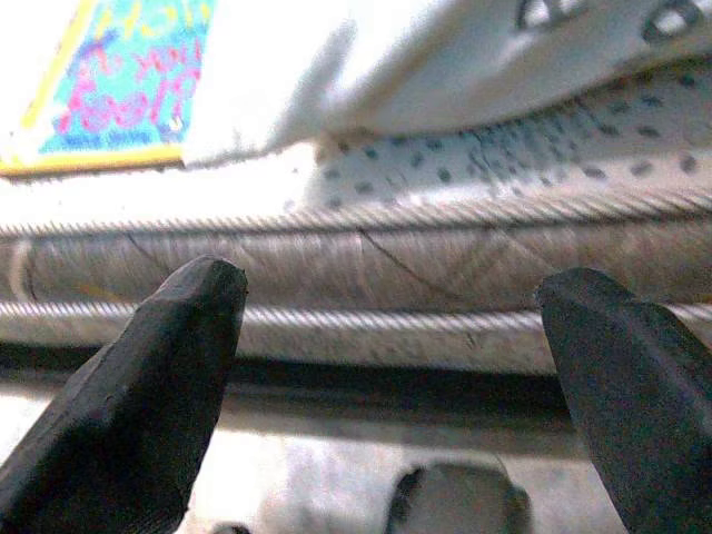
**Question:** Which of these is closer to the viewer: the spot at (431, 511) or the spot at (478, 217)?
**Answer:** the spot at (478, 217)

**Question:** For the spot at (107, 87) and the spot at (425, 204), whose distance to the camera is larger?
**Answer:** I'd go with the spot at (107, 87).

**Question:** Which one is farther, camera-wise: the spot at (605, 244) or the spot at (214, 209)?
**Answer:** The spot at (214, 209) is the farther one.

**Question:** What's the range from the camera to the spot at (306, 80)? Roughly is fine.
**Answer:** It's roughly 0.18 m from the lens.

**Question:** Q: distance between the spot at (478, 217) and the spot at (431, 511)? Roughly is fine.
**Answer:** Just about 0.16 m.

